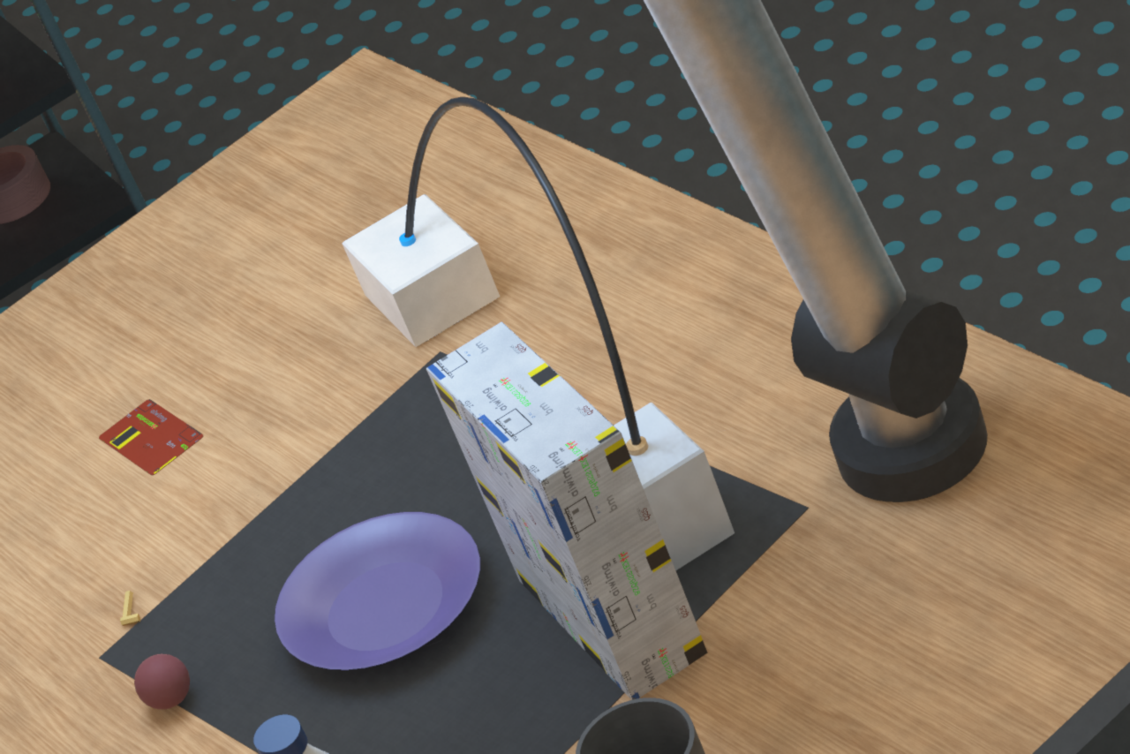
The estimated depth of the ball at pixel x=161, y=682 from the camera is 2.1 metres.
The camera depth at the hex key at pixel x=127, y=610 is 2.3 metres.
In terms of distance to the camera, between point x=915, y=499 and point x=716, y=176 the larger belongs to point x=716, y=176.
